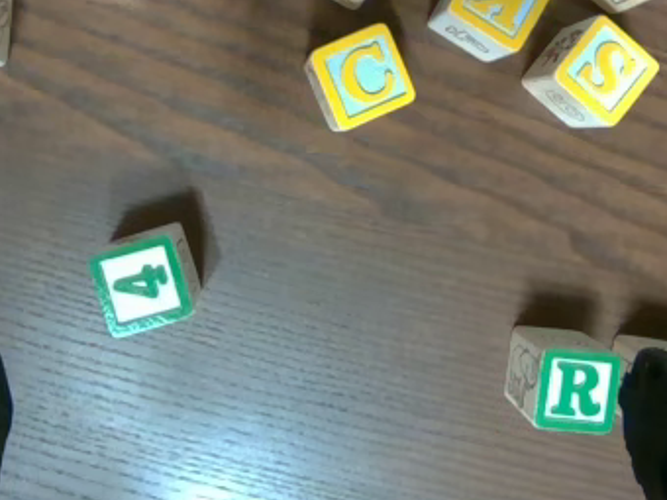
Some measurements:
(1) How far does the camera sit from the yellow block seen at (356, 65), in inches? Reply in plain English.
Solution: The yellow block seen at (356, 65) is at a depth of 8.7 in.
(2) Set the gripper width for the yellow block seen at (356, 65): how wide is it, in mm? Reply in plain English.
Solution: A gripper closing on the yellow block seen at (356, 65) needs an opening of about 31 mm.
